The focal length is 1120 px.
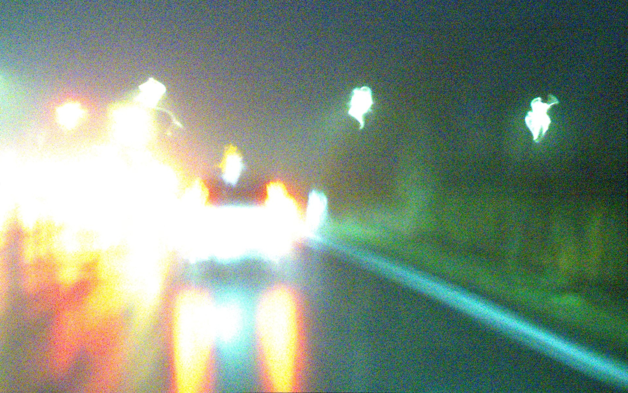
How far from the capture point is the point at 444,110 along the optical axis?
1205 inches

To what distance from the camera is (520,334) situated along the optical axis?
11144 millimetres

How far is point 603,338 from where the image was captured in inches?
431

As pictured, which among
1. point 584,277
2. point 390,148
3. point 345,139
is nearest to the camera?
point 584,277

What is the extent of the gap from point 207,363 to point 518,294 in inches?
173

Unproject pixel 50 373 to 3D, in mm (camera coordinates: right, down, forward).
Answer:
(-1999, 1373, 8567)

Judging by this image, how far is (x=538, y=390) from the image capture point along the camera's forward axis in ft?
26.2

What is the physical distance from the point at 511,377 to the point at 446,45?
24.0 m

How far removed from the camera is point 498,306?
1220cm

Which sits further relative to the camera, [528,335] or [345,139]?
[345,139]

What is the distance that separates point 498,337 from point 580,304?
283 cm

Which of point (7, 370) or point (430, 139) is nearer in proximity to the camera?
point (7, 370)

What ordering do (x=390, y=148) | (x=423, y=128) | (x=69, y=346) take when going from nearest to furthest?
(x=69, y=346) < (x=423, y=128) < (x=390, y=148)

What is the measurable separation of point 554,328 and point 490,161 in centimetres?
1667

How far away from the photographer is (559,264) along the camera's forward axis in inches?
776

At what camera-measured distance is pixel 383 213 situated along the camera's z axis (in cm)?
3574

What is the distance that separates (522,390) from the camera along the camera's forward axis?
7.91m

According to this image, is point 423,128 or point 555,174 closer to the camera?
point 555,174

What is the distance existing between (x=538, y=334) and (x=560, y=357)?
87 centimetres

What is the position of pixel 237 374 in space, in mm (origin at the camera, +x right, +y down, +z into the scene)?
(-1033, 2506, 15572)

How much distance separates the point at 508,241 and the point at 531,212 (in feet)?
2.99

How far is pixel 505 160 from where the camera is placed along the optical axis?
1061 inches

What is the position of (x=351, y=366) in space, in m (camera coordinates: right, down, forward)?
(0.32, 1.38, 8.97)
